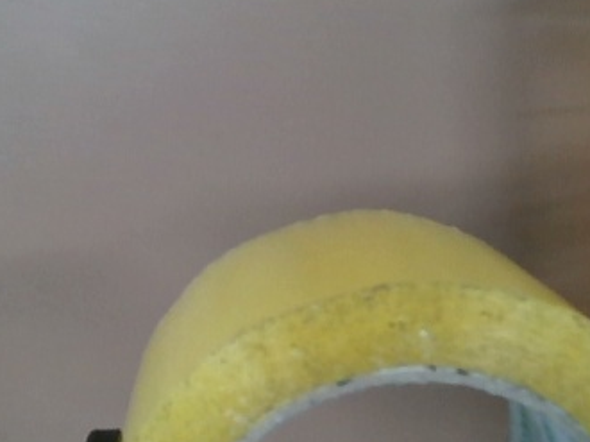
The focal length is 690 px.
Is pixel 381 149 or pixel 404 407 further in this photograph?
pixel 404 407

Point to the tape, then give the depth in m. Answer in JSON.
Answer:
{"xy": [422, 373], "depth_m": 0.115}

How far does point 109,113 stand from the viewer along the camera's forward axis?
0.33 m

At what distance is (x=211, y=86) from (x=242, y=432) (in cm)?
23.7

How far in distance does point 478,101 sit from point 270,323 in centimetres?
25.3

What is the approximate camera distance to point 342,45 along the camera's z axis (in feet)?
1.07

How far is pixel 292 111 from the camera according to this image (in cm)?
33.3

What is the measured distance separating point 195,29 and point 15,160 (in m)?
0.11

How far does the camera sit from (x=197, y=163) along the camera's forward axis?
33.6cm

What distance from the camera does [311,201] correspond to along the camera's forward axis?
0.34m

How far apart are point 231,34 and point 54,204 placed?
0.12 meters

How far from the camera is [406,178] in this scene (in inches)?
13.51

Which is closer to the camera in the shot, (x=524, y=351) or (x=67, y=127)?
(x=524, y=351)

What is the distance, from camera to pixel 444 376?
11.6cm

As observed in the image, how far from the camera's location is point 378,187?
343 mm

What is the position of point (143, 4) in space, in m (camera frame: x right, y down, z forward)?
(-0.071, -0.102, 0.318)

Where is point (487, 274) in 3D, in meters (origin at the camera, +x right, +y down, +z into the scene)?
(0.032, 0.009, 0.122)
